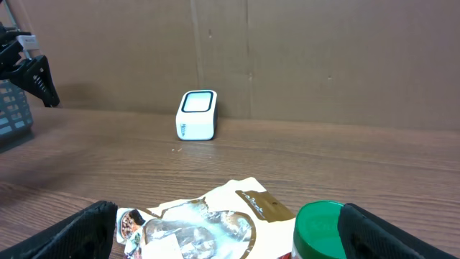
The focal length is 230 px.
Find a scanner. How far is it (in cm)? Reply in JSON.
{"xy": [197, 114], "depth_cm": 54.7}
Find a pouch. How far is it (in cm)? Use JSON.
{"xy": [215, 220], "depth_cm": 30.4}
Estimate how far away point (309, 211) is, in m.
0.225
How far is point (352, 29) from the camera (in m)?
0.500
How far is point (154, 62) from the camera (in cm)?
69.6
